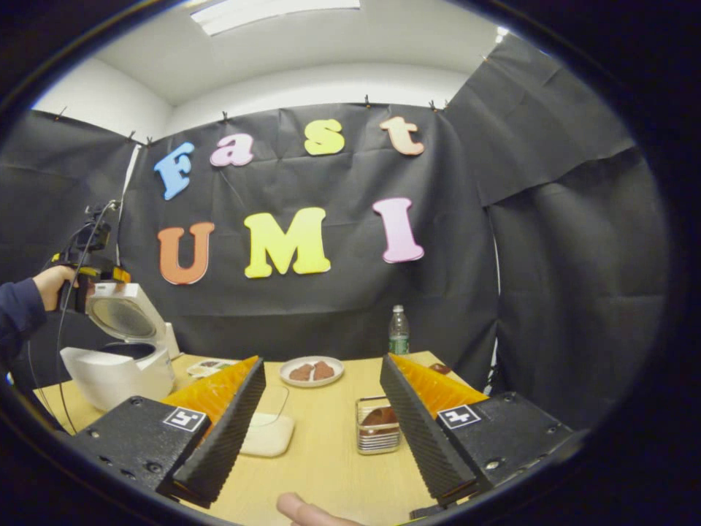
- the brown wooden spoon @ [377, 418] depth: 304 millimeters
- more remote of the point at [149, 218] and the point at [333, 100]: the point at [333, 100]
- far object the point at [474, 146] vs the point at [419, 109]: the point at [419, 109]
- distance from camera to the point at [301, 207]: 940 millimeters
- the point at [404, 267] distance to camera: 911 millimeters
- camera depth of the point at [264, 134]: 948 millimeters
- range the point at [301, 207] to the brown wooden spoon @ [377, 418]: 881 millimeters
